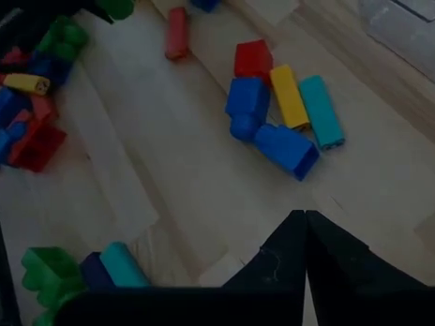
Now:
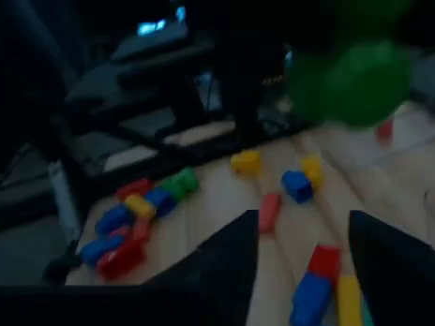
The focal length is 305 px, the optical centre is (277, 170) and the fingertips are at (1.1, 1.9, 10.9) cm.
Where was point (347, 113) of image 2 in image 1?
out of view
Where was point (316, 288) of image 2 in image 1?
[247, 90]
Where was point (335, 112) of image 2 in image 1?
out of view
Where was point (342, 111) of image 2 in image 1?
out of view
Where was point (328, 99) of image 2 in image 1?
out of view
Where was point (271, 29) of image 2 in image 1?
out of view
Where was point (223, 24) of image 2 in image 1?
out of view
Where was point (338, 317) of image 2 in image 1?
[279, 109]
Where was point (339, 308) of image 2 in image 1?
[279, 100]
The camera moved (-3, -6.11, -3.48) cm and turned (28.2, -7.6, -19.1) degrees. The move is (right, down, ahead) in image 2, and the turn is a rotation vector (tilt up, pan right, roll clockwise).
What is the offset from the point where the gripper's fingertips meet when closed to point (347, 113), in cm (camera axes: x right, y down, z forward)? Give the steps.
In image 1: out of view, so can't triangulate
Depth ≈ 9.1 cm
Right of the camera = (x − centre x) × depth / focal length = (347 − 277) × 9.1 / 305 = 2.1 cm
Down from the camera = (y − centre y) × depth / focal length = (113 − 170) × 9.1 / 305 = -1.7 cm
Offset = (right, down, depth) − fingertips = (2.1, -1.7, 9.1) − (1.1, 1.9, 10.9) = (1.0, -3.6, -1.8) cm
Would closing now pinch that exact spot? no
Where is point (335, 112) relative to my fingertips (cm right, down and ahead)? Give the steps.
In image 1: out of view, so can't triangulate
Depth ≈ 9.2 cm
Right of the camera = (x − centre x) × depth / focal length = (335 − 277) × 9.2 / 305 = 1.7 cm
Down from the camera = (y − centre y) × depth / focal length = (112 − 170) × 9.2 / 305 = -1.7 cm
Offset = (right, down, depth) − fingertips = (1.7, -1.7, 9.2) − (1.1, 1.9, 10.9) = (0.6, -3.6, -1.7) cm
Would closing now pinch that exact spot? no
